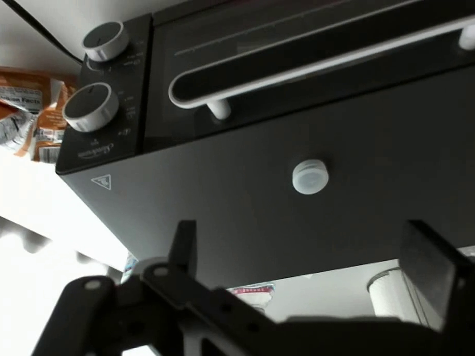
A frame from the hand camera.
> Verify: width of the lid > 4.8 cm?
a: No
b: Yes
a: No
